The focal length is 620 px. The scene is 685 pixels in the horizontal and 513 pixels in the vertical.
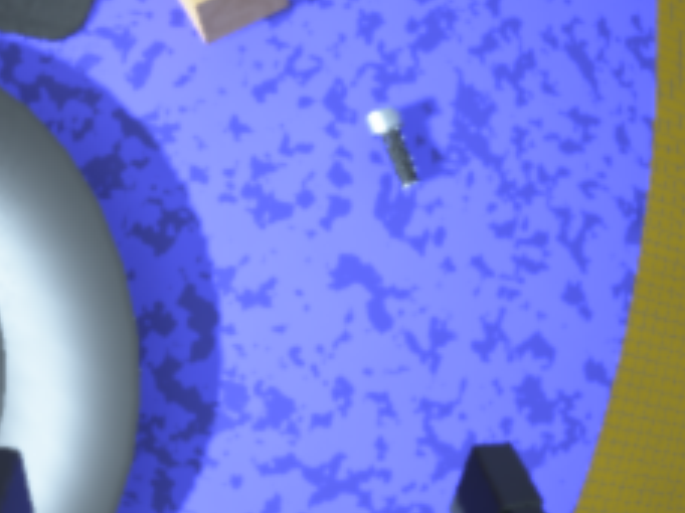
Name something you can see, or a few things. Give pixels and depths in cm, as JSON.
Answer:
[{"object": "bolt", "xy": [390, 140], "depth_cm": 20.5}]

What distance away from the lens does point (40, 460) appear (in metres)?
0.185

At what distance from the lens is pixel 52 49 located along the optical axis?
0.671 ft

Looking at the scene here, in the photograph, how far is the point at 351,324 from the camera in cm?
20.9

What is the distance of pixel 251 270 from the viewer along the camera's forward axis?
20.7 centimetres

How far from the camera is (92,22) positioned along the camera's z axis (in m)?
0.207
